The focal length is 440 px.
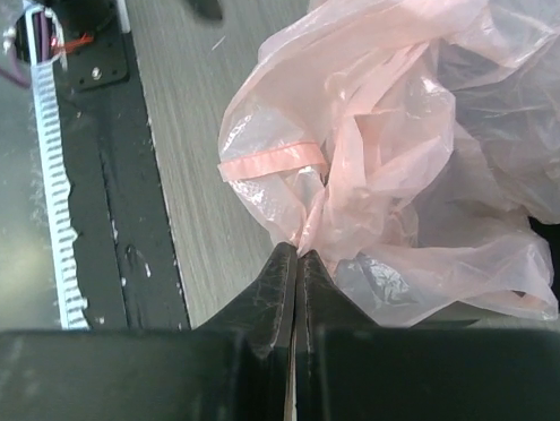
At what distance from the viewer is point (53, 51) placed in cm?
55.4

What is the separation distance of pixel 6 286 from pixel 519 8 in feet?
1.701

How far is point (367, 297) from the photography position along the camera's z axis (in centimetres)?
14.8

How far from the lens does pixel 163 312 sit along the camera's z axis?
0.456 meters

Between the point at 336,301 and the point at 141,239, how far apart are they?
41.4 centimetres

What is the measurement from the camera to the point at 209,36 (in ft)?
1.772

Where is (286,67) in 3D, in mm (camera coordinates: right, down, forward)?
(2, -41, 126)

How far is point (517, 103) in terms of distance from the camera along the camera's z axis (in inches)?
7.52

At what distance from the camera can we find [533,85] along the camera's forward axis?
185 millimetres

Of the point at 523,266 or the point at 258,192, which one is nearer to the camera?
the point at 258,192

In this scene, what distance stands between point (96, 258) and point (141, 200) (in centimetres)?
7.6

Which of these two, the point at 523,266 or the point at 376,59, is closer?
the point at 376,59

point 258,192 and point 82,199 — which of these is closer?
point 258,192

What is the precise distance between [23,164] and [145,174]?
5.69 inches

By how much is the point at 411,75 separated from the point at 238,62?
432mm

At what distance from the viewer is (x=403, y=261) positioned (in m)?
0.144

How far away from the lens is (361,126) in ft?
0.413

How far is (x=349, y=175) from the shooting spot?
0.403 feet

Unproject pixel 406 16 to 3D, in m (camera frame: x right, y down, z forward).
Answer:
(0.034, -0.053, 0.117)

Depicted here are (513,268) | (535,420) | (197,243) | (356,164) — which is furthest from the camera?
(197,243)

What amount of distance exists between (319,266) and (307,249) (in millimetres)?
11

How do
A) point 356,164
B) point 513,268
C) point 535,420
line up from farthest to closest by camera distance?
point 513,268, point 356,164, point 535,420

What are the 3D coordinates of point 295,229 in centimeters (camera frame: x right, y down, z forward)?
(0.5, 0.6, 13.3)
